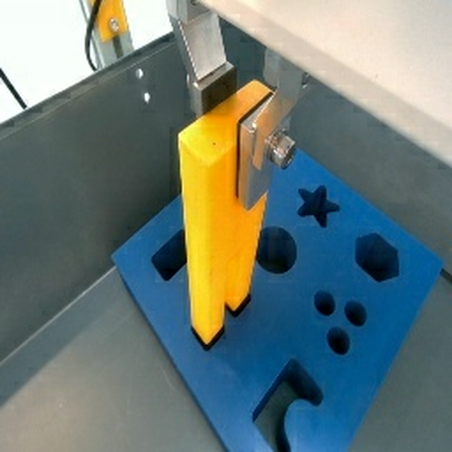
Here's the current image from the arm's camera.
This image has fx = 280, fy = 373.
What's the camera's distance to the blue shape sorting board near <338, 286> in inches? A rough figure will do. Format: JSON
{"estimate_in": 10}

